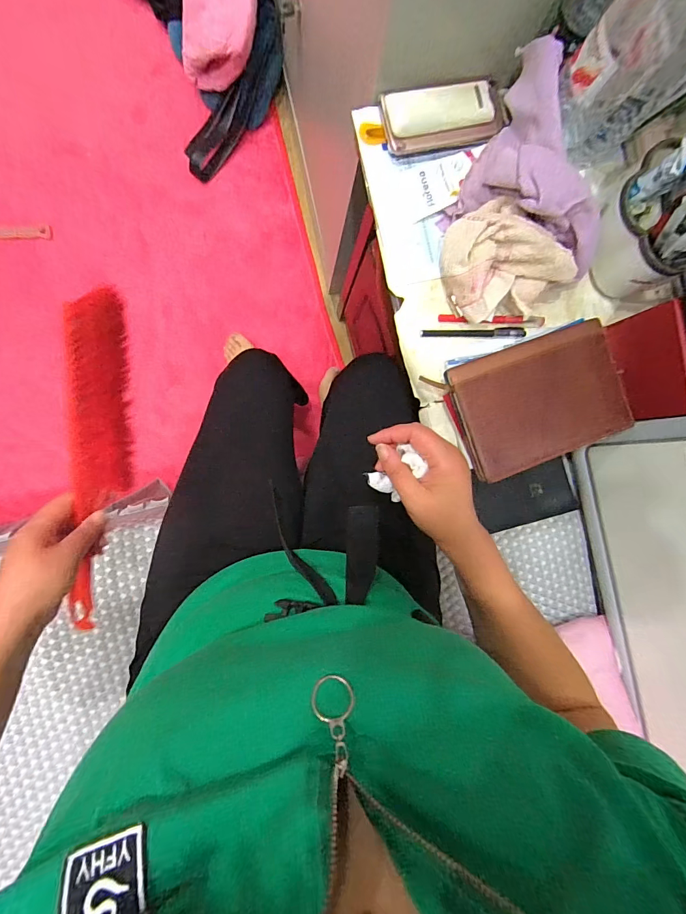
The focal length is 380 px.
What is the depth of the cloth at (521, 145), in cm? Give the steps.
Opposite edges: (544, 36), (459, 218)
Actual size across the line of sight: about 23.4 cm
Size in the image = sqrt((544 - 459)^2 + (218 - 36)^2) = 201 px
Depth = focal length * actual size / size in the image = 380 * 23.4 / 201 = 44.2 cm
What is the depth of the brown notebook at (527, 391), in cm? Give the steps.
Opposite edges: (459, 430), (618, 373)
Actual size across the line of sight: about 20.9 cm
Size in the image = sqrt((618 - 459)^2 + (430 - 373)^2) = 169 px
Depth = focal length * actual size / size in the image = 380 * 20.9 / 169 = 47.0 cm
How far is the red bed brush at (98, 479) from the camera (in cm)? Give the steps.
Opposite edges: (87, 294), (93, 626)
Actual size across the line of sight: about 35.1 cm
Size in the image = sqrt((93 - 87)^2 + (626 - 294)^2) = 332 px
Depth = focal length * actual size / size in the image = 380 * 35.1 / 332 = 40.2 cm
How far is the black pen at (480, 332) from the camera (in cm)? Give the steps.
Opposite edges: (421, 332), (525, 332)
Actual size across the line of sight: about 13.5 cm
Size in the image = 525 - 421 = 104 px
Depth = focal length * actual size / size in the image = 380 * 13.5 / 104 = 49.3 cm
